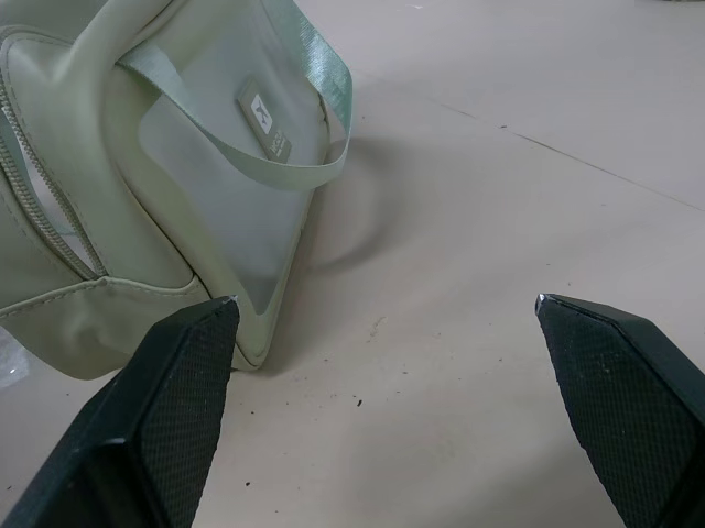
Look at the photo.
For pixel (461, 314) versus pixel (91, 309), closer to the camera is pixel (91, 309).
Checking pixel (40, 234) against pixel (415, 107), the farther from the camera turns out to be pixel (415, 107).
The depth of the green pouch at (165, 187) is 139 mm.
Pixel (35, 327) and pixel (691, 204) differ in depth, and the closer of them is pixel (35, 327).
